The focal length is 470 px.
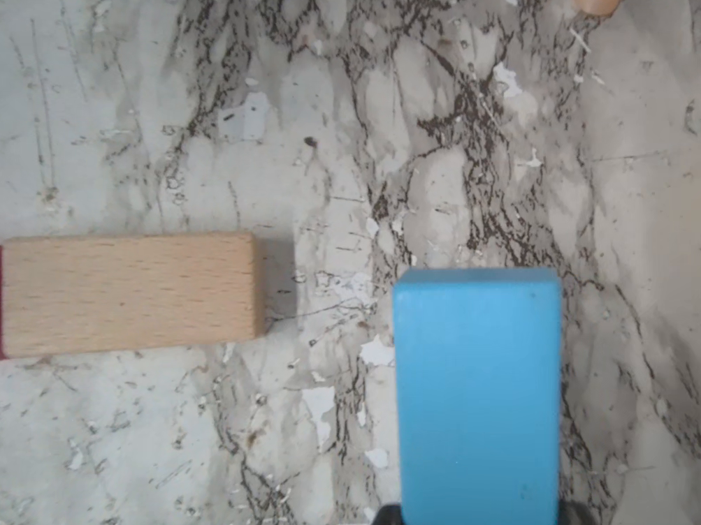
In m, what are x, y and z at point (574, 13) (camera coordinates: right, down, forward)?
(0.085, -0.090, 0.166)

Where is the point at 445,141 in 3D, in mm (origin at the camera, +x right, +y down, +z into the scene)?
(34, -40, 163)

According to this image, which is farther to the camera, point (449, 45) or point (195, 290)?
point (449, 45)

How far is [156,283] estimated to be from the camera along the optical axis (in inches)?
5.73

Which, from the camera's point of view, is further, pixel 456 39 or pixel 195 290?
pixel 456 39

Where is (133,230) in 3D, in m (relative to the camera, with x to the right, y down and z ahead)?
(-0.061, -0.009, 0.162)

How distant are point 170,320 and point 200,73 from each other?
7.3 centimetres

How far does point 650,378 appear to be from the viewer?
0.155m

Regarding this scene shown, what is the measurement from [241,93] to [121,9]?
0.041 metres

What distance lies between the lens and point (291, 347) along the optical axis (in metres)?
0.158

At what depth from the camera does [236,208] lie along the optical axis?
6.36 inches

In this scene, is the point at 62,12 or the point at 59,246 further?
the point at 62,12

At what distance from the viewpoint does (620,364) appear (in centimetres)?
15.6

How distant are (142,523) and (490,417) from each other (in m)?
0.120

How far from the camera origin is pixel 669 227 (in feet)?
0.522

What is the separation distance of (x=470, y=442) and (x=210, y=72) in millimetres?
136

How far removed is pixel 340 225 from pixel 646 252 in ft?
0.376

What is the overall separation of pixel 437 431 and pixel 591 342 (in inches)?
4.04

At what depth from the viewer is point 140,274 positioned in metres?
0.146

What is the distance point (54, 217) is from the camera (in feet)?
0.532

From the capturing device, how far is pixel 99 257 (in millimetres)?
146
